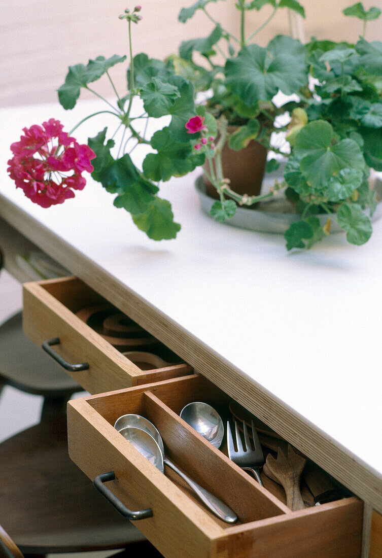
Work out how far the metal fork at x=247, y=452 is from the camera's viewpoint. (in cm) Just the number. 127.1
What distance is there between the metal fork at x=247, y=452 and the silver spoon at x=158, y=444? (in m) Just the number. 0.118
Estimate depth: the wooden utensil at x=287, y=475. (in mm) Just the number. 1223
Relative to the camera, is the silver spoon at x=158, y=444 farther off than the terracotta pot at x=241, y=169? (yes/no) no
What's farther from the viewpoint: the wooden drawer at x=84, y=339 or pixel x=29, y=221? pixel x=29, y=221
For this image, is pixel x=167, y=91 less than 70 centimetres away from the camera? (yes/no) no
